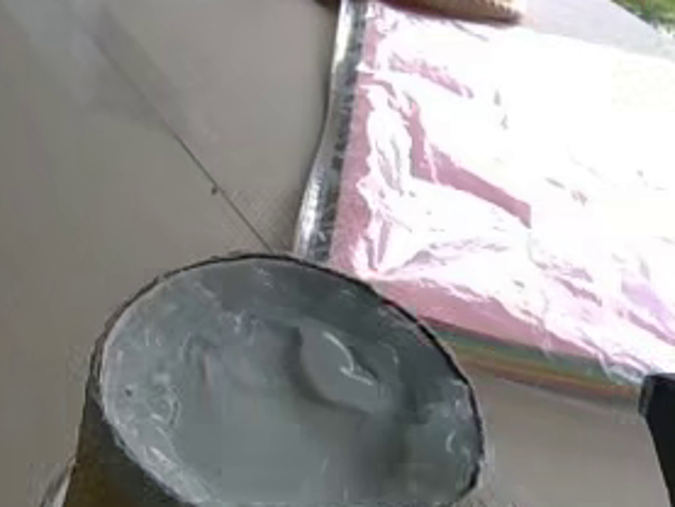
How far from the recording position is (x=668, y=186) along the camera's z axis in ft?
1.40

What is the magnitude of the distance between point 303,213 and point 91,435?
25.3 centimetres

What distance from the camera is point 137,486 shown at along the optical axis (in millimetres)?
116

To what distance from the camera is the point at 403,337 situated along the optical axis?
141 millimetres

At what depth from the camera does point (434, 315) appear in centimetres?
32.1

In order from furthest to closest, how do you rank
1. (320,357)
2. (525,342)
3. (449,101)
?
(449,101), (525,342), (320,357)

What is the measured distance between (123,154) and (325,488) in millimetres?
290

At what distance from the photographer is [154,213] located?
36.3 centimetres

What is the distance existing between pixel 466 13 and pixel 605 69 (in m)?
0.09

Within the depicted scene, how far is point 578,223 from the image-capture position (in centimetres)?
38.7

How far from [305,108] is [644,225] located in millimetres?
156

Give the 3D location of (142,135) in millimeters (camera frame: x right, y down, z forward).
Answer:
(-83, -50, 403)

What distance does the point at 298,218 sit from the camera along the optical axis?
1.225 ft

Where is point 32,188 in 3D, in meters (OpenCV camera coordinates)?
(-0.116, -0.025, 0.356)

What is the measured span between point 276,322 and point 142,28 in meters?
0.37

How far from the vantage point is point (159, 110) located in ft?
1.38

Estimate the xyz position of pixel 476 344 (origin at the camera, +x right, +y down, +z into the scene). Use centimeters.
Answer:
(4.5, 3.0, 32.4)

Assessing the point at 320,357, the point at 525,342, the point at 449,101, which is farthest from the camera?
the point at 449,101

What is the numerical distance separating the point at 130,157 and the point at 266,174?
0.185 feet

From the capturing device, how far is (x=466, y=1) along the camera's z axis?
56.3 cm

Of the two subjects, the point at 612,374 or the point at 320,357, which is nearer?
the point at 320,357
